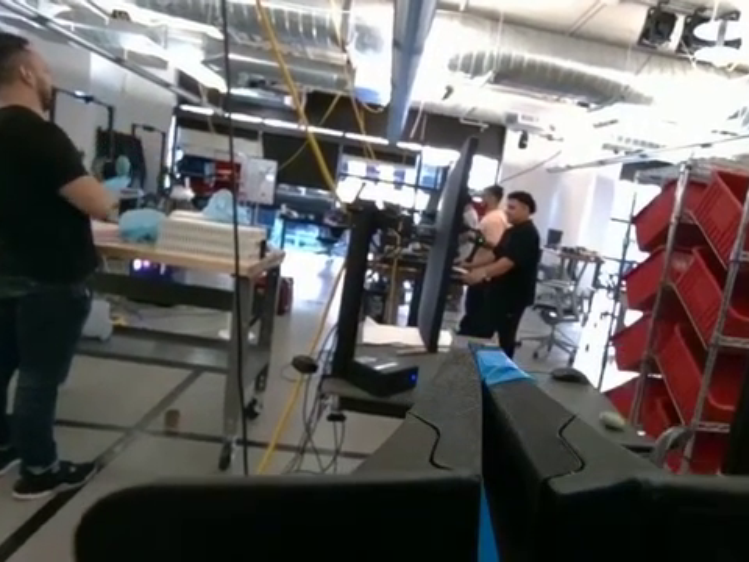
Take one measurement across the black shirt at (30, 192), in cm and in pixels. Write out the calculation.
Physical size ~ 62.1 cm
Opposite edges: (20, 108), (41, 281)
Apparent size = sqrt((41 - 20)**2 + (281 - 108)**2) = 174 px
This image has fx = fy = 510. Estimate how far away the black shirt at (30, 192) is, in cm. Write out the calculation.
Distance from the camera = focal length * physical size / apparent size = 510 * 62.1 / 174 = 182.0 cm
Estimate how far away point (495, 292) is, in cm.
367.1
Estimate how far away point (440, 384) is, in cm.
8.5
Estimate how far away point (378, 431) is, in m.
3.120
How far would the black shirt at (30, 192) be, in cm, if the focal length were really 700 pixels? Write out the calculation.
Distance from the camera = focal length * physical size / apparent size = 700 * 62.1 / 174 = 249.8 cm
